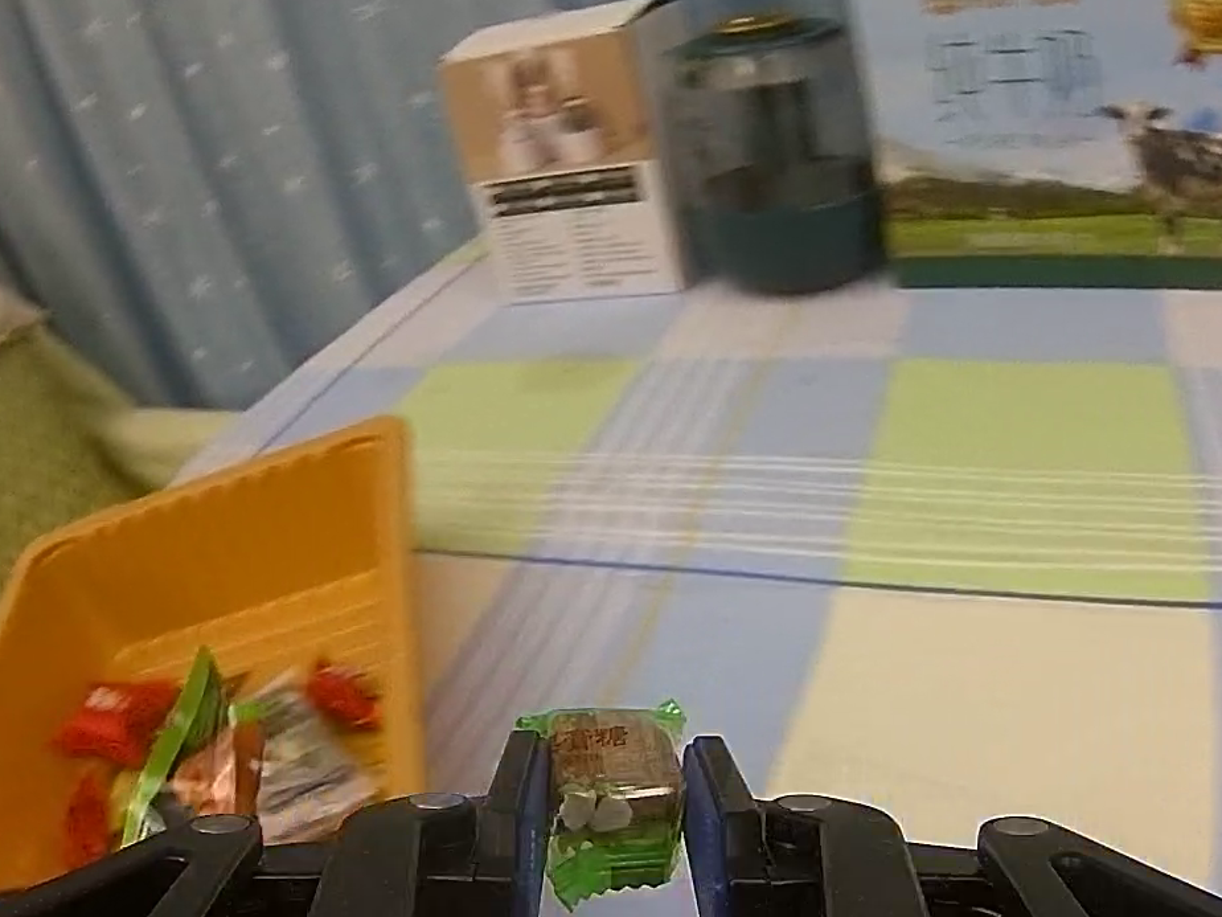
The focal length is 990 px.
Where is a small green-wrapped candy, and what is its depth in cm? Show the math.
Location: (612, 780)
Opposite edges: (597, 709), (632, 888)
Span in the image = √((632 − 597)² + (888 − 709)²) = 182 px
Actual span ≈ 2.7 cm
Depth = focal length × actual span ÷ span in the image = 990 × 2.7 ÷ 182 = 14.7 cm
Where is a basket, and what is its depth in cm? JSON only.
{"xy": [302, 519], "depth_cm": 45.5}
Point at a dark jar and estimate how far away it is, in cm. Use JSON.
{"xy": [771, 162], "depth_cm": 56.0}
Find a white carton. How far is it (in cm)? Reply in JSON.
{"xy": [566, 162], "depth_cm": 61.0}
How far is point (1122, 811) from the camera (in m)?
0.270
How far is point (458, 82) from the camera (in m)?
0.599
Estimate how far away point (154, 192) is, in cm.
109.6
